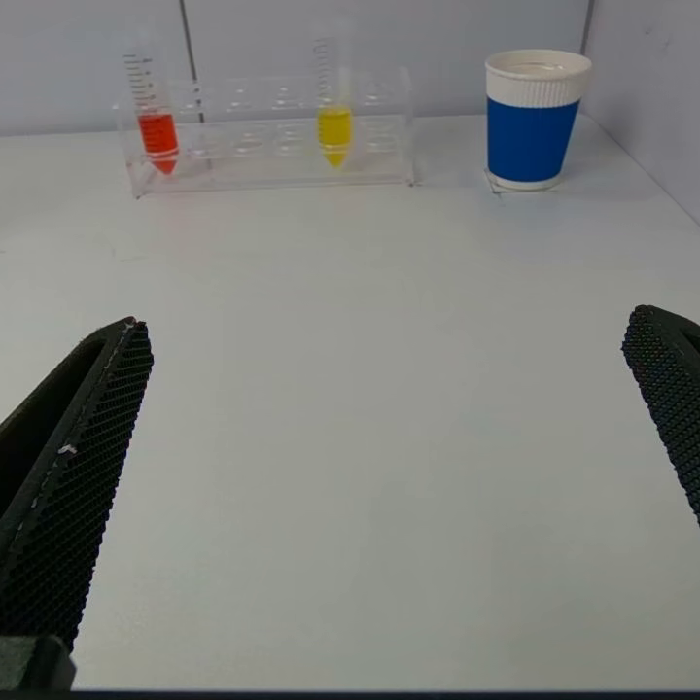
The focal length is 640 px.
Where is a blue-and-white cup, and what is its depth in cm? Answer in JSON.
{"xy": [535, 76], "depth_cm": 44.5}
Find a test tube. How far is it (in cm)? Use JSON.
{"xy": [146, 76], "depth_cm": 49.0}
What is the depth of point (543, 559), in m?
0.24
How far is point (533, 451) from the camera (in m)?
0.29
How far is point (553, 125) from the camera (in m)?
0.47
